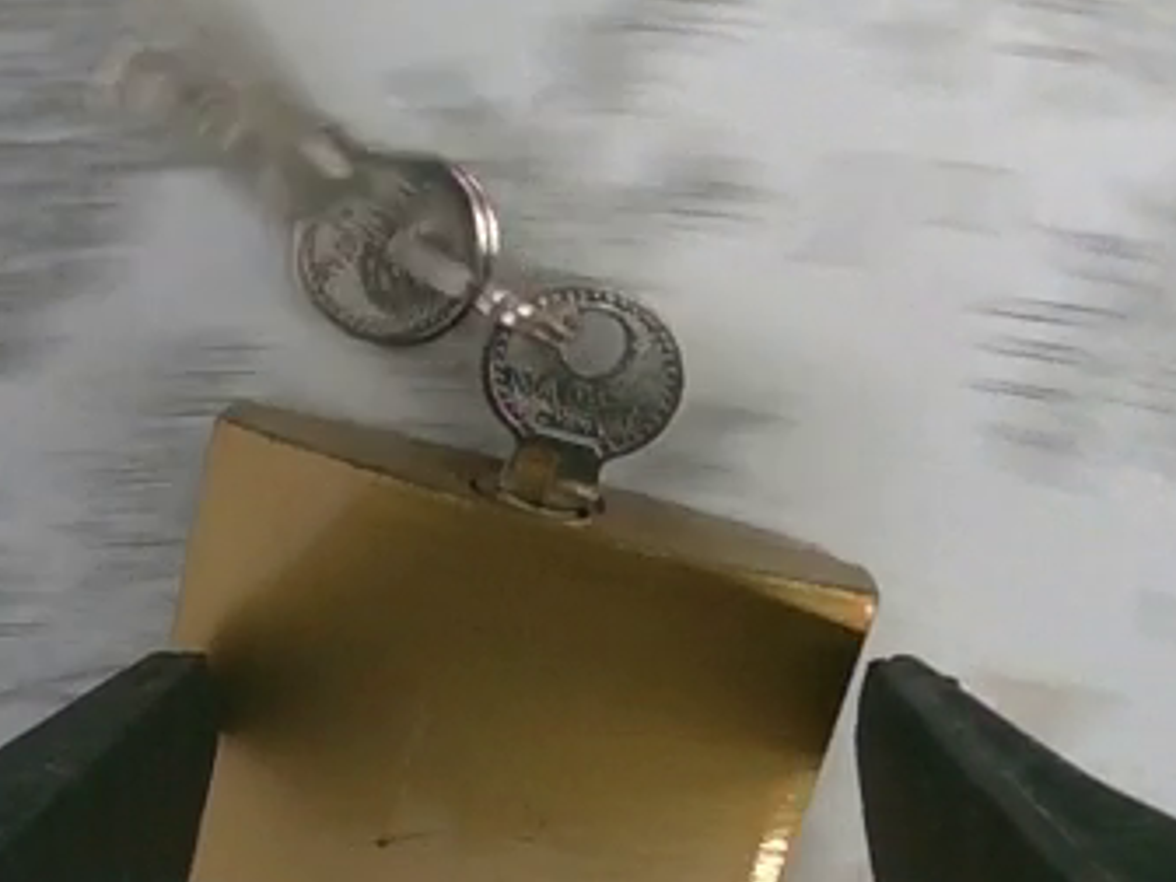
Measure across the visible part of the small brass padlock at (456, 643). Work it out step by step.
Physical size ≈ 6.6 cm
Opposite edges: (186, 553), (820, 764)
Size in the image = √((820 - 186)² + (764 - 553)²) = 668 px
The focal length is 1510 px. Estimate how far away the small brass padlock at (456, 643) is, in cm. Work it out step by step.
Depth = focal length · physical size / size in the image = 1510 · 6.6 / 668 = 14.9 cm
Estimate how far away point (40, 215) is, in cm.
15.2
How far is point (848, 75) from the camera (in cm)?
14.6
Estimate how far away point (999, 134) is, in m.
0.147
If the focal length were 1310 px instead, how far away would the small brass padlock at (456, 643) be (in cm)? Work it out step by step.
Depth = focal length · physical size / size in the image = 1310 · 6.6 / 668 = 12.9 cm
